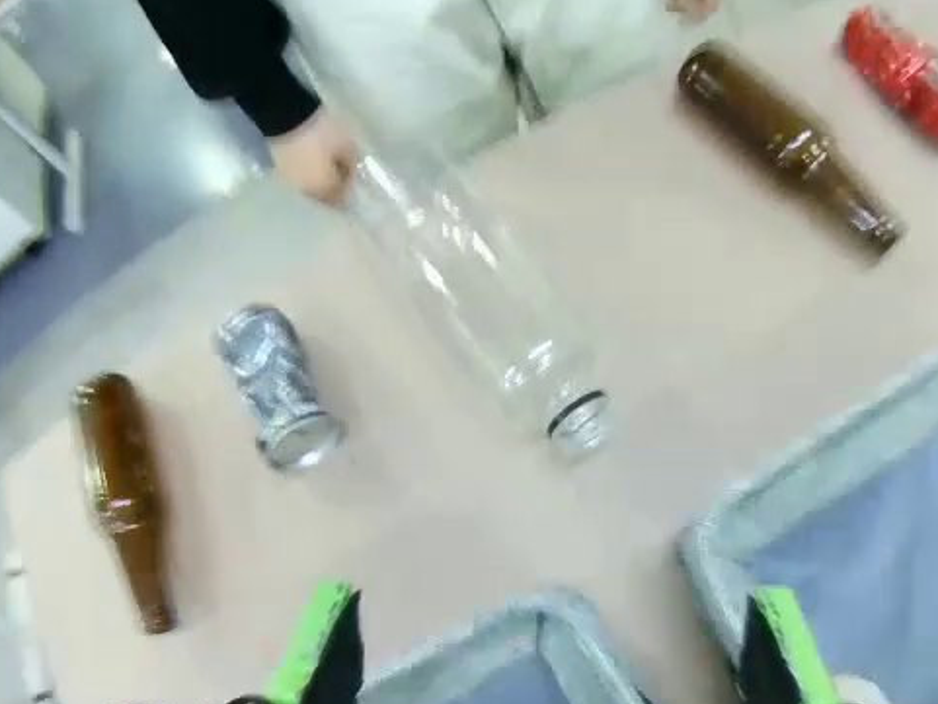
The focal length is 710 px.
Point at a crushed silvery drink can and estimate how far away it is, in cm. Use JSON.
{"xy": [256, 340], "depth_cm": 44.6}
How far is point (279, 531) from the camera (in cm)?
45.1
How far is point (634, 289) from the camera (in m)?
0.45
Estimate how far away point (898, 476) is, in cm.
37.8
